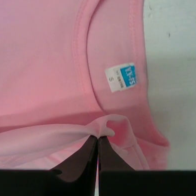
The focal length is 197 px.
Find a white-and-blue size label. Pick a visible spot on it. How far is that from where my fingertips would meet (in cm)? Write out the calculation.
Where the fingertips would meet: at (99, 136), depth ≈ 14.9 cm
White-and-blue size label: at (122, 78), depth ≈ 18.9 cm
Forward = object depth - fingertip depth = 18.9 - 14.9 = 4.0 cm
Right of the fingertips ≈ 2.1 cm
Down from the fingertips ≈ -5.2 cm
Distance = √(forward² + right² + down²) = √(4.0² + 2.1² + (-5.2)²) = 6.9 cm
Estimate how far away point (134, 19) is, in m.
0.17
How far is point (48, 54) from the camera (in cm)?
18.7
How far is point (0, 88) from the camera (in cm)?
20.1
